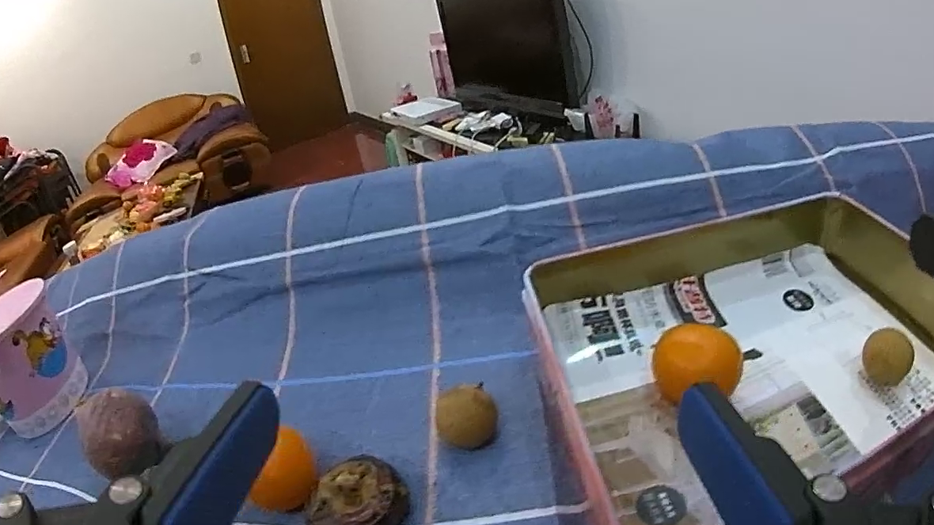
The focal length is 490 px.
checking depth order, the brown round fruit at pixel (465, 416) or the dark wrinkled fruit at pixel (358, 500) nearer the camera?
Answer:
The dark wrinkled fruit
Depth comparison between the purple fruit at pixel (116, 434) and the blue checked tablecloth at pixel (364, 278): which is farther?
Answer:
The blue checked tablecloth
need width of the brown round fruit at pixel (465, 416)
Use mm.
Answer:
About 26 mm
